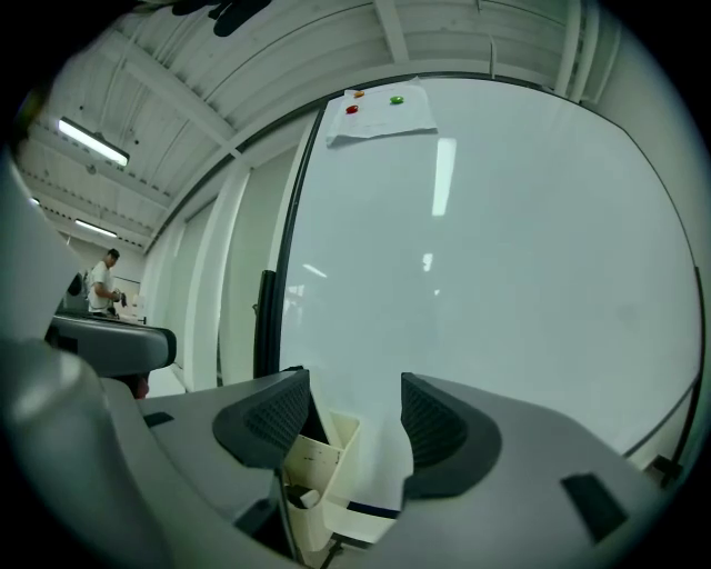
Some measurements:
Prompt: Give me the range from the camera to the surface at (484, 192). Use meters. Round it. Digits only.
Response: 0.16

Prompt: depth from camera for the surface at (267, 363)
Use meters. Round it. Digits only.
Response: 0.20

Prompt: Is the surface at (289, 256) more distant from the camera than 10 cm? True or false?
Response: true

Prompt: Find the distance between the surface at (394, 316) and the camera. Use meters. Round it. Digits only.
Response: 0.17

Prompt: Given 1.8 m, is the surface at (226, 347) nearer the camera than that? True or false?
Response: true

